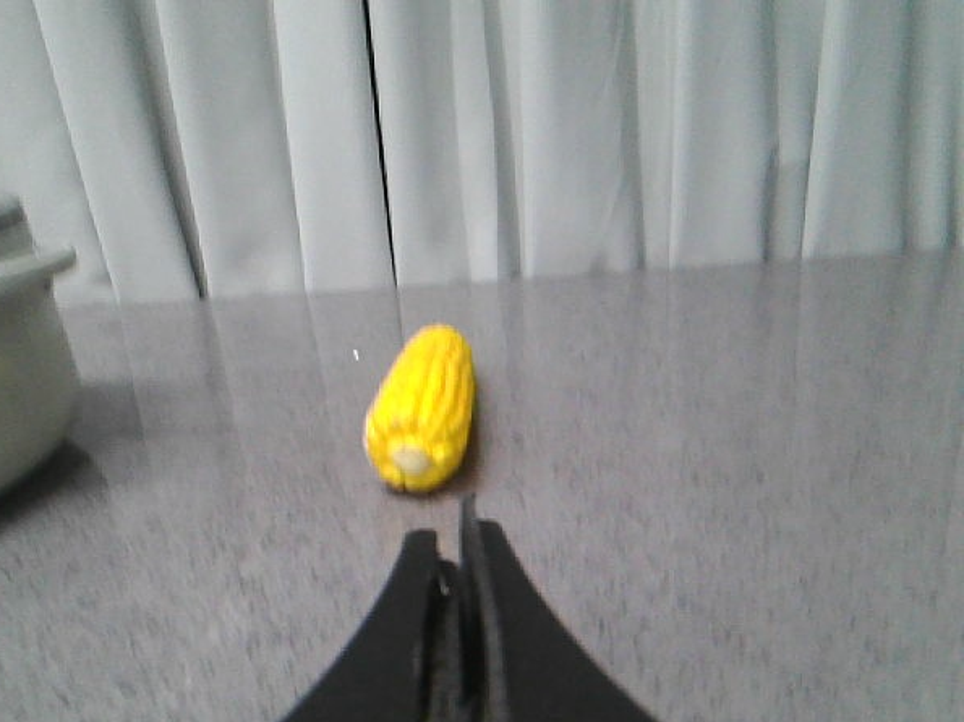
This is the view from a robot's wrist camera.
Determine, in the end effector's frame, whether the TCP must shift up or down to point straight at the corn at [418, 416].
down

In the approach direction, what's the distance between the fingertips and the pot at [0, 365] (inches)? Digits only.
10.6

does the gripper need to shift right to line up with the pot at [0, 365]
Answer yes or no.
No

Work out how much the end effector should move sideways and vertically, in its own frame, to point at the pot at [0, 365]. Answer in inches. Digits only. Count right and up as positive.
(-8.6, -2.5)

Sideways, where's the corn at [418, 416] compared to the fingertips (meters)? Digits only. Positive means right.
-0.015

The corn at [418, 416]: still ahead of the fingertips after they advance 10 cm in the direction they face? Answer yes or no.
Yes

